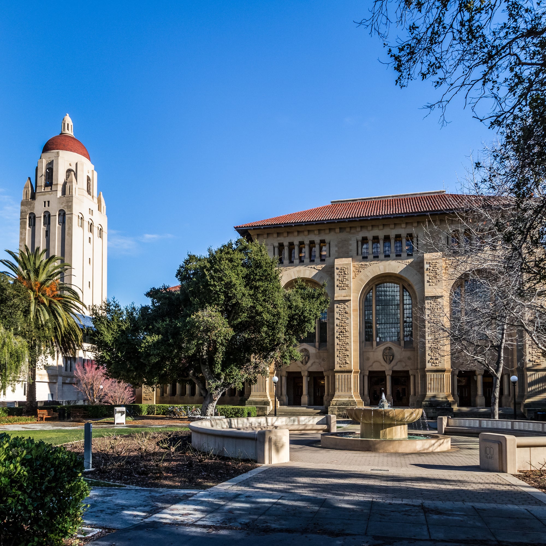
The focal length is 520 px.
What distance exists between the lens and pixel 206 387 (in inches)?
1325

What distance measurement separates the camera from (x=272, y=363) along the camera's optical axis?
36.3 metres

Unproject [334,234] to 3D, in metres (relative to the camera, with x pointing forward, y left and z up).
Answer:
(44.56, -5.29, 3.33)

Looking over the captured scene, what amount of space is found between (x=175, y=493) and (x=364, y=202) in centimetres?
4171

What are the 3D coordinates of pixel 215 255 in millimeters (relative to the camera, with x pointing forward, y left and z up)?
(30766, 3376, 1039)

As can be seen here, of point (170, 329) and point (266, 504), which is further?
point (170, 329)

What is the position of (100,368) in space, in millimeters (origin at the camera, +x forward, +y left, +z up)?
(56594, 18777, -10419)

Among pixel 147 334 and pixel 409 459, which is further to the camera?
pixel 147 334

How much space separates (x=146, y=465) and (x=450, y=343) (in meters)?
21.6

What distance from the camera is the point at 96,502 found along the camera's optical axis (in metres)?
9.05

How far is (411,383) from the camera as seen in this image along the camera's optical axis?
42375 mm

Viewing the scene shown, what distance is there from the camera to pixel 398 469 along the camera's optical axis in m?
13.3

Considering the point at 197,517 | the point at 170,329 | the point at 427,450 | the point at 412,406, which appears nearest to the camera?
the point at 197,517

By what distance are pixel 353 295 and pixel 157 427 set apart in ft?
71.1

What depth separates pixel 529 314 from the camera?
66.2 feet

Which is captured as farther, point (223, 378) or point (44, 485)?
point (223, 378)

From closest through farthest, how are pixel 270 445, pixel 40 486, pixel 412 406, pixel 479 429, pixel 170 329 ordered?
pixel 40 486 → pixel 270 445 → pixel 479 429 → pixel 170 329 → pixel 412 406

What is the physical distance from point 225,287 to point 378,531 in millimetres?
23275

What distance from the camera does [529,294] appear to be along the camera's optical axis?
1533cm

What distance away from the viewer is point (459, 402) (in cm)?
4328

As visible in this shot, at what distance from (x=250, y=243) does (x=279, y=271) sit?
261 cm

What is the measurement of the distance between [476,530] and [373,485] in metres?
3.57

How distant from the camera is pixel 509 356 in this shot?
39500mm
